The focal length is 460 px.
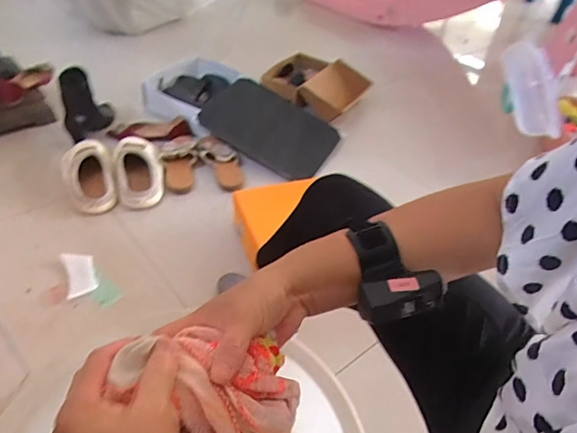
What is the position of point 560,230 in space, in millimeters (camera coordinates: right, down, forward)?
(195, 10, 329)

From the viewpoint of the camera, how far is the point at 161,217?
43.45 inches

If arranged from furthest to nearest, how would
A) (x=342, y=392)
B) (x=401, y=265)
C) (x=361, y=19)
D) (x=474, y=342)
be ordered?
(x=361, y=19) → (x=342, y=392) → (x=474, y=342) → (x=401, y=265)

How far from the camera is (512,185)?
383mm

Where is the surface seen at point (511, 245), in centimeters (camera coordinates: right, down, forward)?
(18.2, 2.4, 37.4)

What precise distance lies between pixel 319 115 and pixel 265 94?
191 mm

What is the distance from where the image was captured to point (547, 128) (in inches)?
70.64

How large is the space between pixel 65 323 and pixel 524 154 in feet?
6.48

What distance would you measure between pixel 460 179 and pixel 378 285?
1854 millimetres

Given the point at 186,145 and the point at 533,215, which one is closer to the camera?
the point at 533,215

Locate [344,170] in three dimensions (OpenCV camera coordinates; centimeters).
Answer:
(22.9, -19.0, 187.8)

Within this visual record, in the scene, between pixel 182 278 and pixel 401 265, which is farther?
pixel 182 278

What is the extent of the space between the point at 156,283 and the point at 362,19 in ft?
5.93

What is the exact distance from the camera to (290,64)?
5.300 ft

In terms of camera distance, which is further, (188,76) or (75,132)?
(188,76)

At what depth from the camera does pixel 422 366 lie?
0.54 m

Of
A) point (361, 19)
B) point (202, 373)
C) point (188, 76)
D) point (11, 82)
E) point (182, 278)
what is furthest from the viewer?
point (361, 19)

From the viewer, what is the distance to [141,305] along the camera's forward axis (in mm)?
921

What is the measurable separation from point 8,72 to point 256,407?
1.24 meters

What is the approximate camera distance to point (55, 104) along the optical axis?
1.28 m

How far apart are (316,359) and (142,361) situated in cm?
45.4

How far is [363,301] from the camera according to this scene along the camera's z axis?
36.9cm

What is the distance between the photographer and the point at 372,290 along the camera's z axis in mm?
364
